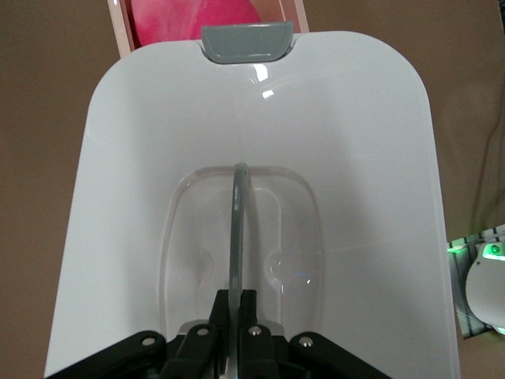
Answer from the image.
Taking horizontal pixel position as a number rising toward the right, does the pink plush toy score higher than the grey clip?
no
A curtain drawn sideways across the camera's view hides the pink plush toy sooner than the grey clip. Was it drawn from the left or right?
left
If the two objects were actually the same size, which would look smaller in the image, the grey clip or the pink plush toy?
the pink plush toy
Suppose you list the objects from nearest to farthest relative to the camera. Is the pink plush toy listed later than the grey clip?
yes
